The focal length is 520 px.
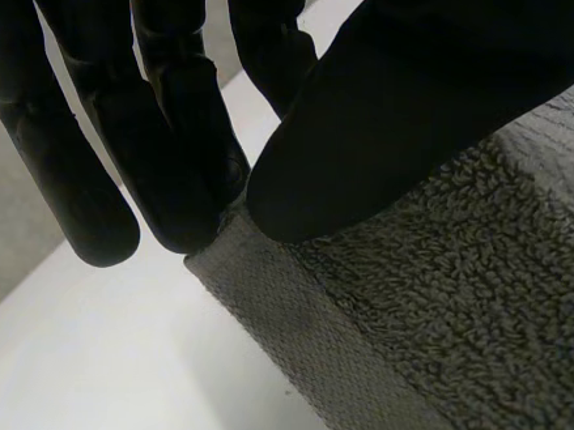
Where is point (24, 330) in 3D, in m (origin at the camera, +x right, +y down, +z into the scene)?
(-0.265, 0.116, 0.489)

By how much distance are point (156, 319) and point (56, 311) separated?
0.576ft

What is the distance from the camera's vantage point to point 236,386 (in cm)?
25.6

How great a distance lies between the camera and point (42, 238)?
1.964ft

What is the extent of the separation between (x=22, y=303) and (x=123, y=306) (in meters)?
0.224

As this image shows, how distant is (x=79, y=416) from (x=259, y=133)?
29.2 cm

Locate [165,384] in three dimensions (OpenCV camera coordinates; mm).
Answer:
(-71, 100, 291)

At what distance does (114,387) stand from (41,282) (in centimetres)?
28.7

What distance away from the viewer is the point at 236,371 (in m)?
0.263

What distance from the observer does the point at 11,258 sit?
58.7 cm

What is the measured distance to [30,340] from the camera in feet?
1.513

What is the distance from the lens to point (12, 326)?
515 millimetres

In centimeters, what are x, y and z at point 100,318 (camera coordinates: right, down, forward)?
(-15.4, 8.5, 40.5)

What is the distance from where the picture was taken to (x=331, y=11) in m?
0.613

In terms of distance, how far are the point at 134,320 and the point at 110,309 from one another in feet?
0.156

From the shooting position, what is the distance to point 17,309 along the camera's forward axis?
21.23 inches

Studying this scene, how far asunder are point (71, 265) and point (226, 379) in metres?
0.337

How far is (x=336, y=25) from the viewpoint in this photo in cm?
56.8
